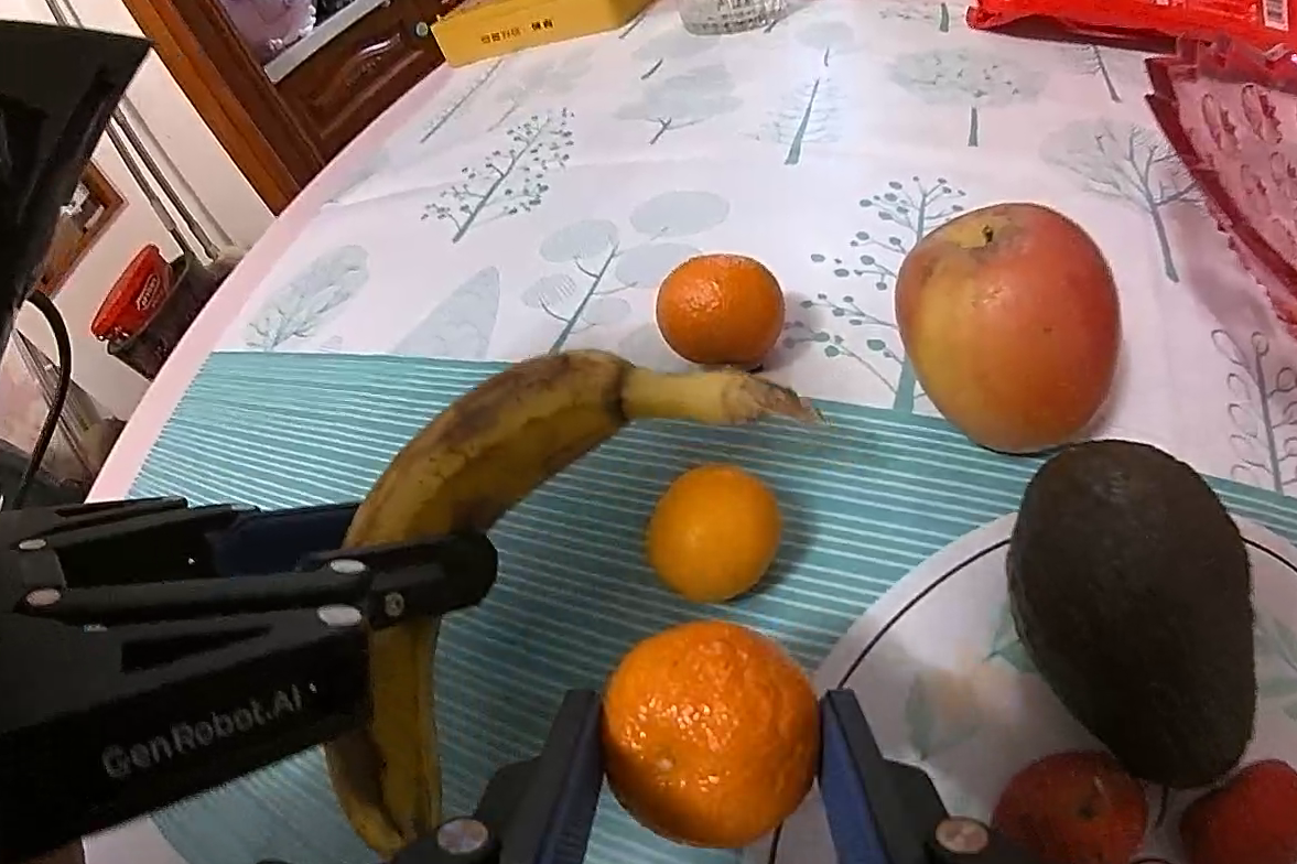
what is distance between the white plate at pixel (936, 666) and the apple at pixel (1009, 317)
8.8 cm.
How much jaw opening does the smaller yellow-orange citrus at pixel (715, 521) require?
3.1 cm.
